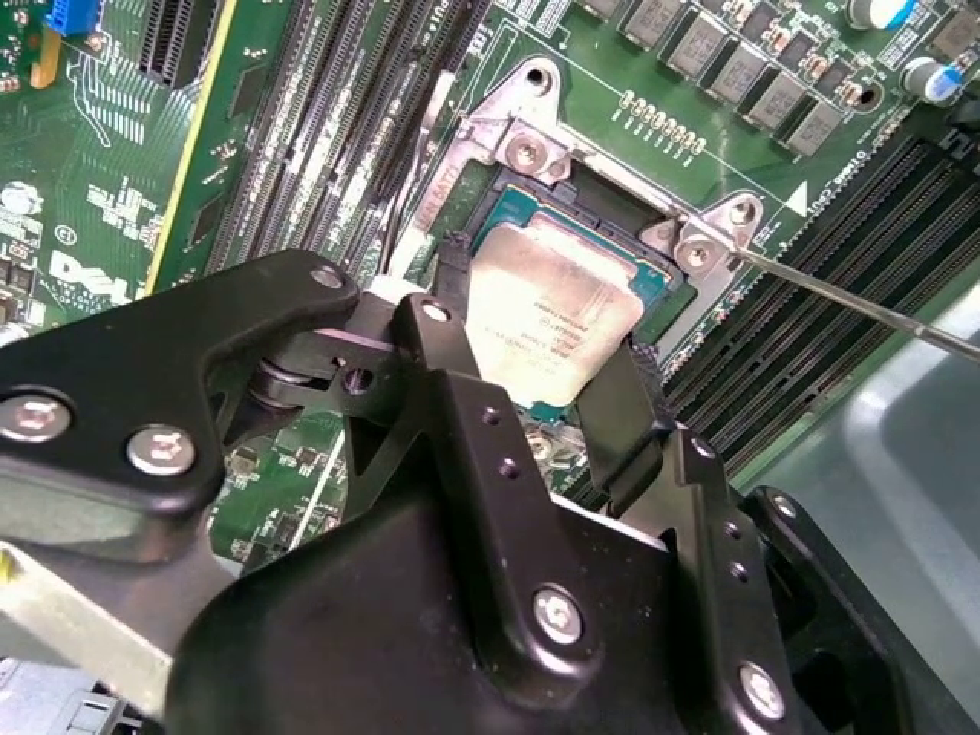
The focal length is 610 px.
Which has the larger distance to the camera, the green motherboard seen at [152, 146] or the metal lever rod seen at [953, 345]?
the green motherboard
